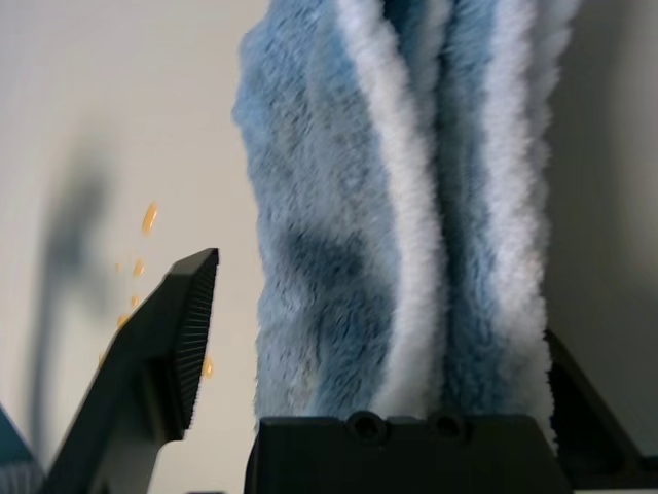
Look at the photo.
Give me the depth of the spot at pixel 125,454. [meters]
Around 0.069 meters
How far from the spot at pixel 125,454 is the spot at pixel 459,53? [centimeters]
Around 10.6 centimeters
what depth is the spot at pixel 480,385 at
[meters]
Around 0.087 meters
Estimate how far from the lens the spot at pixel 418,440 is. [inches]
Around 2.4 inches
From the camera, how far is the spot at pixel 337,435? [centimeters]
Around 6.4 centimeters
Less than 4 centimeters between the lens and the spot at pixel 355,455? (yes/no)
No
